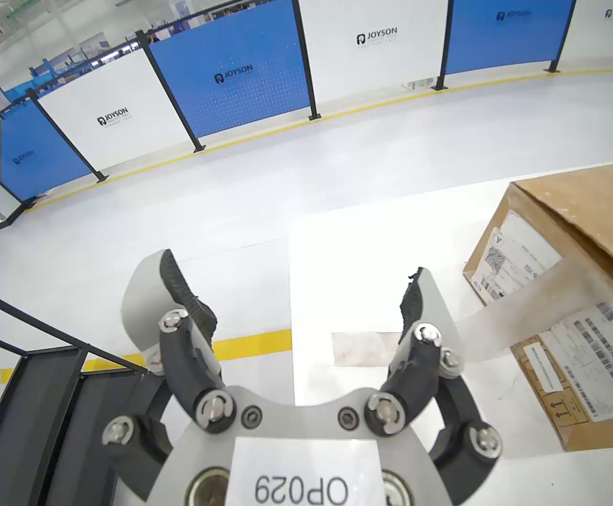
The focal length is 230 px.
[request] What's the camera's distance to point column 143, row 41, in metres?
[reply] Depth: 1.970 metres.
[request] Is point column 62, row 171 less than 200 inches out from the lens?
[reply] yes
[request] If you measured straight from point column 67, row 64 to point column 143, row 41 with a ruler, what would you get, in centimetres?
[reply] Looks like 119.6 centimetres.
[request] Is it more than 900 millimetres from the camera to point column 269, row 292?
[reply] yes
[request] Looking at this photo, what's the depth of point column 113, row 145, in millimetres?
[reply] Close to 2591 millimetres.
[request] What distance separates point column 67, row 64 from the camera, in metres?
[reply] 2.261 metres or so.
